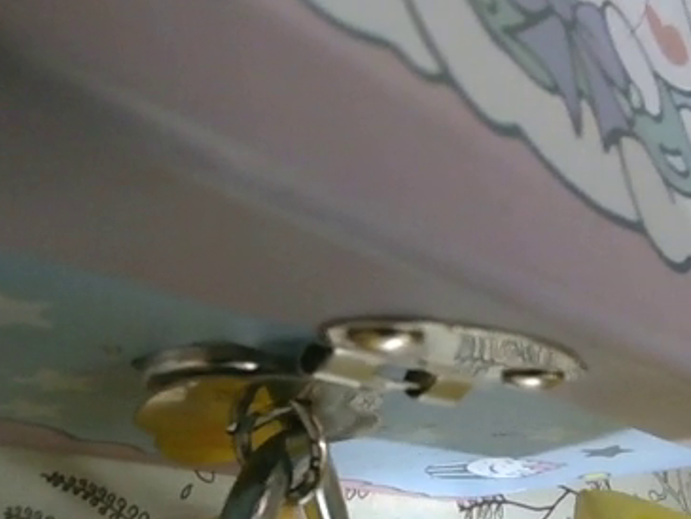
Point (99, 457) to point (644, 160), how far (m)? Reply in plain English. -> The vector from point (99, 457) to point (644, 160) has a length of 0.075m.
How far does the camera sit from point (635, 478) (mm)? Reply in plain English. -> The estimated depth of point (635, 478) from the camera is 189mm.
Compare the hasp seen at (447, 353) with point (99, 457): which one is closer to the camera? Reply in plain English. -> Comparing the hasp seen at (447, 353) with point (99, 457), the nearer to the camera is the hasp seen at (447, 353).
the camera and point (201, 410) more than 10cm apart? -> no
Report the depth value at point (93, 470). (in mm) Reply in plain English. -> The camera is separated from point (93, 470) by 97mm.
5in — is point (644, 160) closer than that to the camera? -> yes
